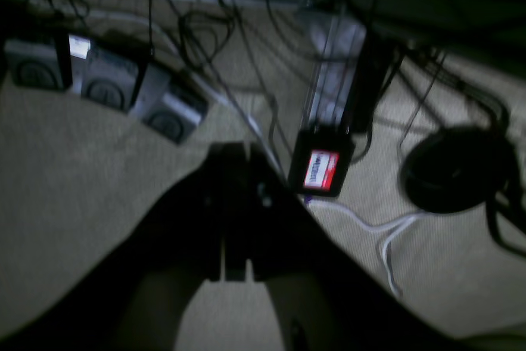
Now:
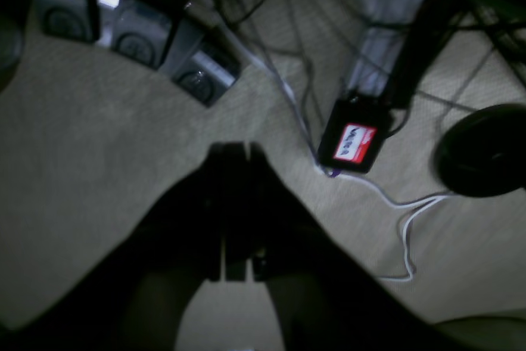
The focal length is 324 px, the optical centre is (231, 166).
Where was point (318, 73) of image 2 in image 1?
[282, 106]
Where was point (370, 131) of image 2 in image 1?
[334, 157]
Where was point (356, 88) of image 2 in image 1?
[316, 118]
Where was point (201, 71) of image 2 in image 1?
[170, 112]
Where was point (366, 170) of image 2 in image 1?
[336, 195]
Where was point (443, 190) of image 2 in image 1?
[414, 210]
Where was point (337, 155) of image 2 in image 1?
[306, 182]
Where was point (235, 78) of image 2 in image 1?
[202, 116]
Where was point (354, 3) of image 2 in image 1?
[305, 45]
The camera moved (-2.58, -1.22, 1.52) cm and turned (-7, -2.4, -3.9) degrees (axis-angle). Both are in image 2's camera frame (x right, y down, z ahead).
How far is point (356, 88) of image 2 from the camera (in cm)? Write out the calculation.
Same point in image 1: (316, 118)
Lens distortion: small
With the camera's turn undone = (316, 118) rotated by (7, 2.4, 3.9) degrees = (338, 82)
Disparity in x = 338 - 356 = -18 px
Pixels from centre = 338 - 231 = 107 px
Depth = (focal length × move right - pixels from centre × move ahead) / disparity = (324 × (-2.58) - 107 × 1.52) / (-18) = (-835.92 - 162.64) / (-18) = -998.56 / (-18) = 55.5 cm
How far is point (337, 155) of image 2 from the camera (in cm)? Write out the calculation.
Same point in image 1: (306, 182)
Lens distortion: small
With the camera's turn undone = (306, 182) rotated by (7, 2.4, 3.9) degrees = (321, 148)
Disparity in x = 321 - 337 = -16 px
Pixels from centre = 321 - 231 = 90 px
Depth = (focal length × move right - pixels from centre × move ahead) / disparity = (324 × (-2.58) - 90 × 1.52) / (-16) = (-835.92 - 136.8) / (-16) = -972.72 / (-16) = 60.8 cm
